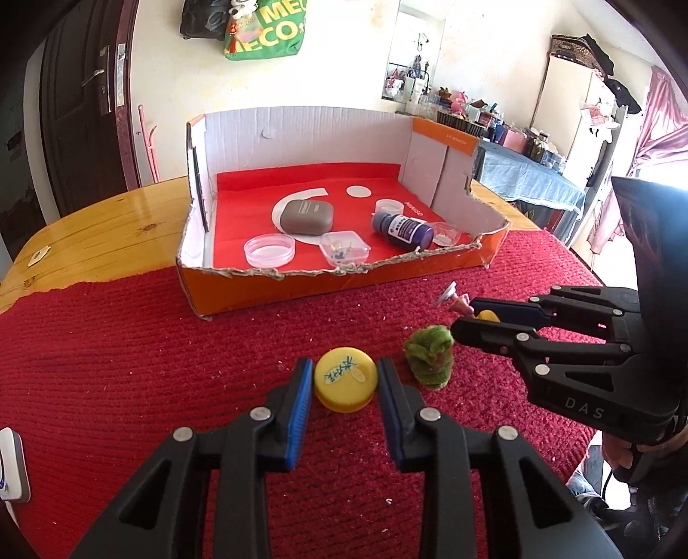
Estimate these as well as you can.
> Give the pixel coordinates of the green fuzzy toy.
(430, 357)
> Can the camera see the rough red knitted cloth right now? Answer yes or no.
yes
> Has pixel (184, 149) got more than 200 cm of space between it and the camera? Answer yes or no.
no
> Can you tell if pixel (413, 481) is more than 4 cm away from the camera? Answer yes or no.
yes
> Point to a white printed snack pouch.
I don't see the white printed snack pouch anywhere in the frame.
